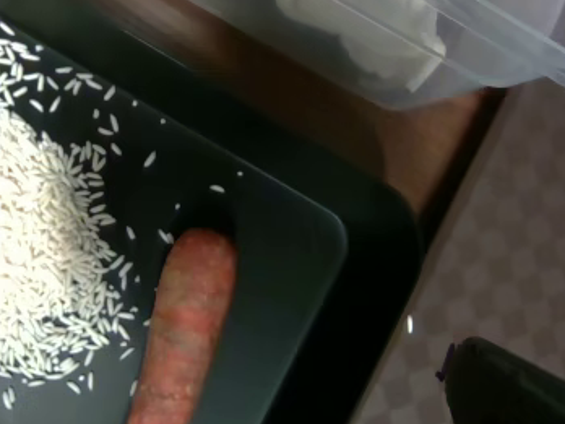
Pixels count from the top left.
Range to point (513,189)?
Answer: Depth: 26.2 cm.
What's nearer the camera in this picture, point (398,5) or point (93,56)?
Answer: Point (398,5) is nearer.
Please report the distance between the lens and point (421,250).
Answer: About 19.9 cm from the camera.
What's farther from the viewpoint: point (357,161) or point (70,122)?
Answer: Farther: point (357,161)
